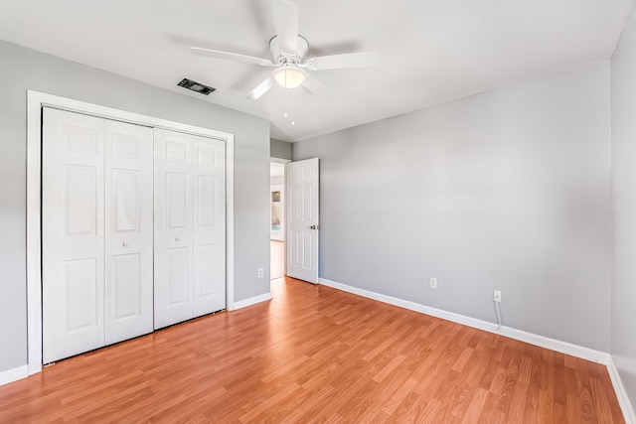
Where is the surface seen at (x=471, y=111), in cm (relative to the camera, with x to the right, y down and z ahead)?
(164, -107, 273)

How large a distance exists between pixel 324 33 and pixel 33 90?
228 cm

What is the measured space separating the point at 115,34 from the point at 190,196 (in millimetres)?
1496

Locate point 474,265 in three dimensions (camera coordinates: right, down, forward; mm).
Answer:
(1662, 570, 2713)

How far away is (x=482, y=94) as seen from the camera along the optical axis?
2652mm

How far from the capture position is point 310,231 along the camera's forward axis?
431 cm

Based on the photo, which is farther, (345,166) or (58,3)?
(345,166)

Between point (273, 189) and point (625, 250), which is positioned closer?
point (625, 250)

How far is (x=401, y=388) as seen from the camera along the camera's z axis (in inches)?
70.9

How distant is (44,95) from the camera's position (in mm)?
2018

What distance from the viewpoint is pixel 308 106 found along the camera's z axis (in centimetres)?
308

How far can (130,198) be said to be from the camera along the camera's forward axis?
245cm

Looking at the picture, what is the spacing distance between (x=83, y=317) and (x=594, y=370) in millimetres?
4184

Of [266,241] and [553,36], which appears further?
[266,241]

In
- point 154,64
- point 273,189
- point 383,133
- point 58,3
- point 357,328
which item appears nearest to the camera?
point 58,3

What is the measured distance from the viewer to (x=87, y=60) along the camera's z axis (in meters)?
2.13

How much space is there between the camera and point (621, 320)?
1.75 meters

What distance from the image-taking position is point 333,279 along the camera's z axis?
4.10m

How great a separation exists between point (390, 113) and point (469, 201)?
1.44 m

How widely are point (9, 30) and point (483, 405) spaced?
4.06 meters

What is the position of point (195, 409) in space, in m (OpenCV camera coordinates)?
(-0.77, 1.25, 1.61)

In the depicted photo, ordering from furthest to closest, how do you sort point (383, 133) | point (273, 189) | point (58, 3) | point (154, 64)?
1. point (273, 189)
2. point (383, 133)
3. point (154, 64)
4. point (58, 3)

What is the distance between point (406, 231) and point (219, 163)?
247cm
